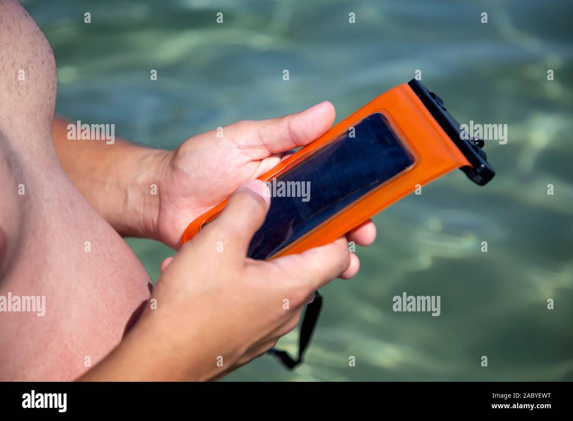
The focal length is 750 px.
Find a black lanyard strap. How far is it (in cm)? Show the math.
Location: (303, 333)
Edges: (285, 365), (321, 295)
Size in the image = sqrt((321 - 285)^2 + (365 - 295)^2) = 79 px
Real size: about 5.7 cm
Distance from the camera = focal length * real size / size in the image = 750 * 5.7 / 79 = 54.1 cm
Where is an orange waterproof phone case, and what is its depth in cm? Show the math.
Location: (360, 171)
Edges: (184, 242), (456, 123)
Size in the image = sqrt((456 - 184)^2 + (242 - 123)^2) = 297 px
Real size: about 19.1 cm
Distance from the camera = focal length * real size / size in the image = 750 * 19.1 / 297 = 48.2 cm
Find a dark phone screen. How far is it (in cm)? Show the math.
Location: (329, 182)
Edges: (248, 251), (395, 132)
Size in the image = sqrt((395 - 248)^2 + (251 - 132)^2) = 189 px
Real size: about 12.2 cm
Distance from the camera = focal length * real size / size in the image = 750 * 12.2 / 189 = 48.4 cm
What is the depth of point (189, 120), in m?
0.808
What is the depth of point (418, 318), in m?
0.655
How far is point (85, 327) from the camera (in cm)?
46.5
